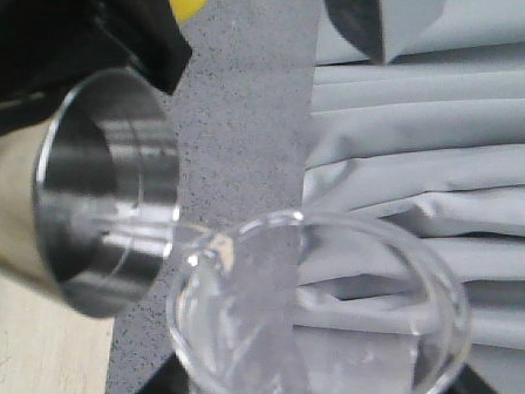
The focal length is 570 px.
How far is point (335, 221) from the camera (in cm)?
11.9
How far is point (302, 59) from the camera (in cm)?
60.1
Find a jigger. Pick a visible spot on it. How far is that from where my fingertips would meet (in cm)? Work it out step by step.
Where the fingertips would meet: pixel (320, 389), depth ≈ 11.7 cm
Jigger: pixel (20, 192), depth ≈ 9.1 cm
Ahead = object depth - fingertip depth = 9.1 - 11.7 = -2.6 cm
Right of the fingertips ≈ -4.7 cm
Down from the fingertips ≈ -3.8 cm
Distance = sqrt(ahead^2 + right^2 + down^2) = sqrt((-2.6)^2 + (-4.7)^2 + (-3.8)^2) = 6.6 cm
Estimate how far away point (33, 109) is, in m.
0.098
